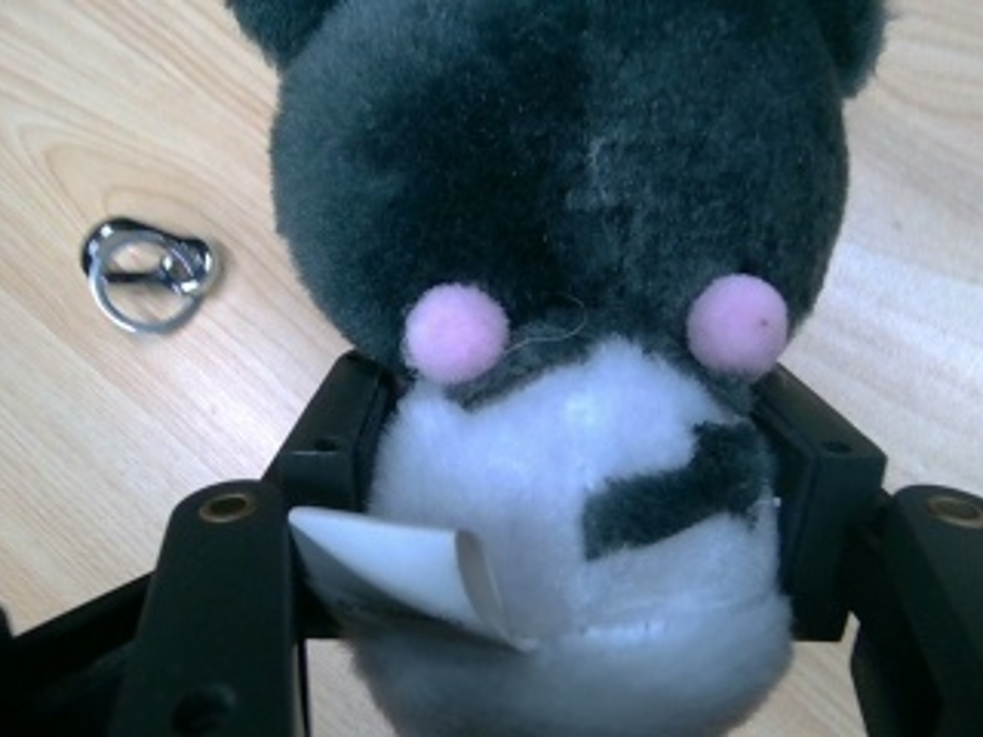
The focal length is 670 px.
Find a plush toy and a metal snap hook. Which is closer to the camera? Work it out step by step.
Plush toy: pixel (557, 161), depth ≈ 7.1 cm
Metal snap hook: pixel (182, 271), depth ≈ 20.1 cm
Compare the depths: 7.1 < 20.1
Answer: plush toy
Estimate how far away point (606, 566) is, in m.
0.07
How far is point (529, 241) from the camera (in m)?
0.07
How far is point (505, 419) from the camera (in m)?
0.07
